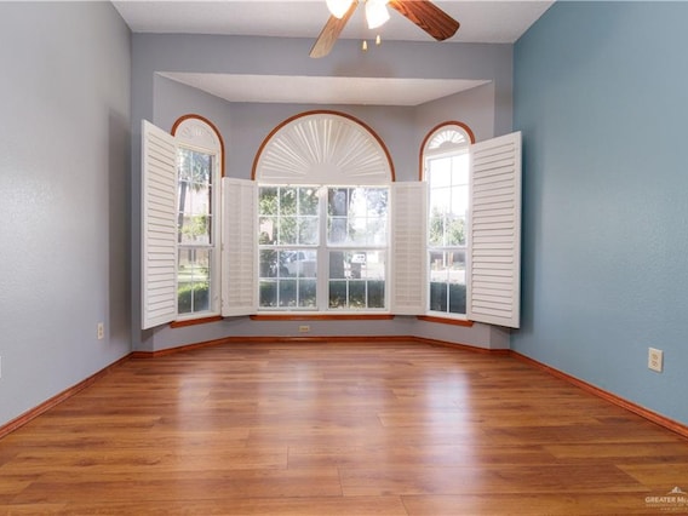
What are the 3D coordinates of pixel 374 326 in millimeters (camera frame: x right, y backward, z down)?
(330, -4172, 745)

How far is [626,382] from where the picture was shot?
2462 millimetres

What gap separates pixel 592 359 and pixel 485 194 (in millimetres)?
1623

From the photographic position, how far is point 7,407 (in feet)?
6.36

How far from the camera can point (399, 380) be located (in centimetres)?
287

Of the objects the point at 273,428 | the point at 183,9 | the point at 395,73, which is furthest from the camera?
the point at 395,73

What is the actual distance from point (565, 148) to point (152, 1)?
343 centimetres

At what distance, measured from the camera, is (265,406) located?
92.3 inches

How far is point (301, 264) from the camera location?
4.21 m

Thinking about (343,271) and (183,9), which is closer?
(183,9)

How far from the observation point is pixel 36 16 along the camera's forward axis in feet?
7.04

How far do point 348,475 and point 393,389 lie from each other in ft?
3.57

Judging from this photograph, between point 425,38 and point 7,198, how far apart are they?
343 centimetres

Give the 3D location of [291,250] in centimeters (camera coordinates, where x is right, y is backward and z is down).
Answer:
(-59, -419, -9)

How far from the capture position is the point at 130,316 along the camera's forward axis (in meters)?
3.32

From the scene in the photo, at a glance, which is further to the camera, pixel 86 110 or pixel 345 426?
pixel 86 110

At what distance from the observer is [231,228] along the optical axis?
393cm

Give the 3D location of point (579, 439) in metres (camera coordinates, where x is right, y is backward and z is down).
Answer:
(1.22, -2.04, 0.94)

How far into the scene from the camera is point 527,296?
3.45 metres

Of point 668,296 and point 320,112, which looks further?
point 320,112

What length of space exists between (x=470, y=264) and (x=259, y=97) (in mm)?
2720

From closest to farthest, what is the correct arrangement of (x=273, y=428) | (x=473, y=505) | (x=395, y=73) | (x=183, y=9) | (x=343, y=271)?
(x=473, y=505) → (x=273, y=428) → (x=183, y=9) → (x=395, y=73) → (x=343, y=271)

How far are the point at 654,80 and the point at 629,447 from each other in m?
2.03
